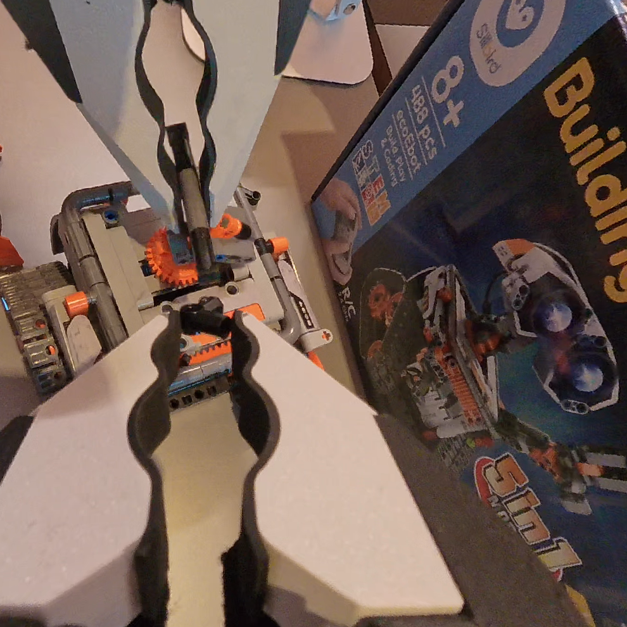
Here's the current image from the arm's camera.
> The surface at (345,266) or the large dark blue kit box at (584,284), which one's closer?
The large dark blue kit box at (584,284)
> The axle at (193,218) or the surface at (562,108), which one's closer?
The axle at (193,218)
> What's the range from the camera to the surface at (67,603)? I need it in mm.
55 mm
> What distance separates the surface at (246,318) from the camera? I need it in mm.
127 mm
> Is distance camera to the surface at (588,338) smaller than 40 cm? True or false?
True
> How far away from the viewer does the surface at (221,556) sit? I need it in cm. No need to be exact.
30 cm
